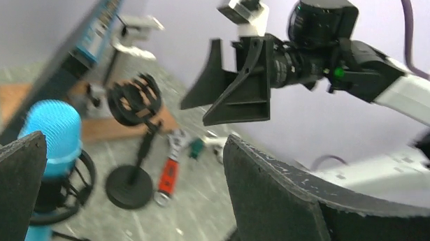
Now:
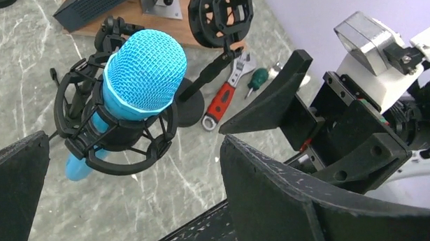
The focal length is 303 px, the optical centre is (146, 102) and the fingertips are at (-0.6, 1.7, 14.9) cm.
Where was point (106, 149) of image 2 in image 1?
[38, 212]
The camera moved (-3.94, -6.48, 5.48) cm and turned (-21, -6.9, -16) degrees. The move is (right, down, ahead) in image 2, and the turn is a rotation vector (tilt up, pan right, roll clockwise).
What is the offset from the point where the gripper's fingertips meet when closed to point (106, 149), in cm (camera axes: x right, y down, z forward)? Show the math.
Same point in image 1: (38, 212)
Lens distortion: small
Corrected for the turn = (38, 212) rotated by (21, 6.9, 16) degrees = (72, 70)
Parallax in y = 70 − 149 = -79 px
Pixels from centre = 70 − 102 = -32 px
Depth = (focal length × move down − pixels from centre × move ahead) / parallax = (303 × (-6.48) − (-32) × 5.48) / (-79) = (-1963.44 − (-175.36)) / (-79) = -1788.08 / (-79) = 22.6 cm
Right of the camera = (x − centre x) × depth / focal length = (106 − 146) × 22.6 / 303 = -3.0 cm
Down from the camera = (y − centre y) × depth / focal length = (149 − 102) × 22.6 / 303 = 3.5 cm
From the fingertips = (right, down, depth) − fingertips = (-3.0, 3.5, 22.6) − (-0.6, 1.7, 14.9) = (-2.4, 1.8, 7.7) cm
Would the fingertips close on that exact spot? no
